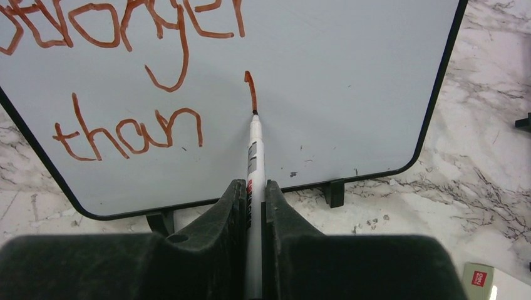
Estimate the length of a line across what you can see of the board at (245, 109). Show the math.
Actual size ≈ 30.3 cm
Edge pixels: (6, 109), (432, 109)
Size in the image = 432 - 6 = 426 px
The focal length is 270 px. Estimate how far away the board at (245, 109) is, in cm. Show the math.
Depth = focal length × actual size / size in the image = 270 × 30.3 / 426 = 19.2 cm
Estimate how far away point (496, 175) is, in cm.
28.4
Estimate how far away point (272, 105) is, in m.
0.197
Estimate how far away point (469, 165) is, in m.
0.286
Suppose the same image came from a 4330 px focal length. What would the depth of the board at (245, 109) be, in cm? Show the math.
Depth = focal length × actual size / size in the image = 4330 × 30.3 / 426 = 308.0 cm
